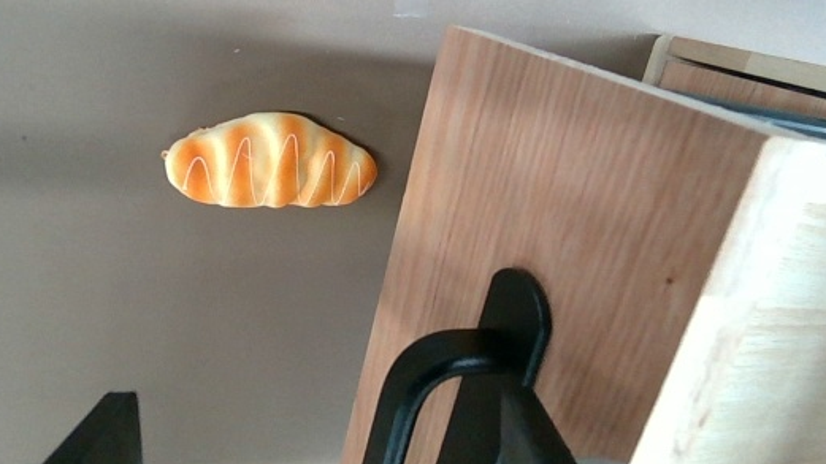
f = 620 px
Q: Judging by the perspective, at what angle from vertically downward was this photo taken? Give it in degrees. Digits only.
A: 33
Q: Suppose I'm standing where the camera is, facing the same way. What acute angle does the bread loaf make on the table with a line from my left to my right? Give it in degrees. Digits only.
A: 10
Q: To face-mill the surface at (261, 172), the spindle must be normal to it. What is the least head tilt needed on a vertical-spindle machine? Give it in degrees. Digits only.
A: 3
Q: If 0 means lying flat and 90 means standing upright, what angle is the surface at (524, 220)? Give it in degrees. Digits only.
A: 87
